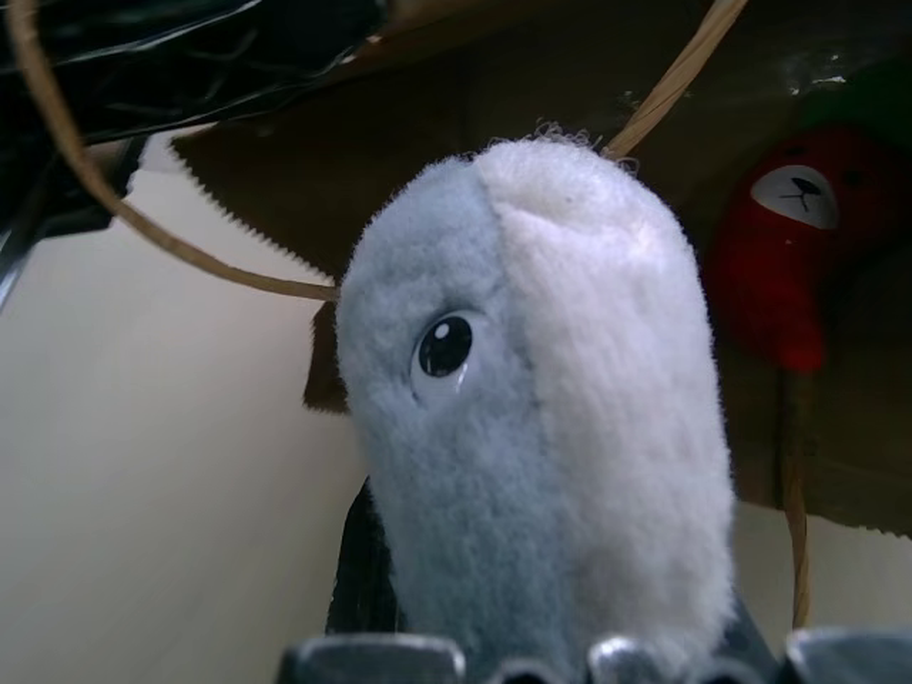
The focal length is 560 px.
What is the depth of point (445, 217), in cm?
6.3
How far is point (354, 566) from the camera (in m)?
0.06
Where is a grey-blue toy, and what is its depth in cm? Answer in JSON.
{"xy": [556, 413], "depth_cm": 5.4}
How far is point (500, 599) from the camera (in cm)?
5.5
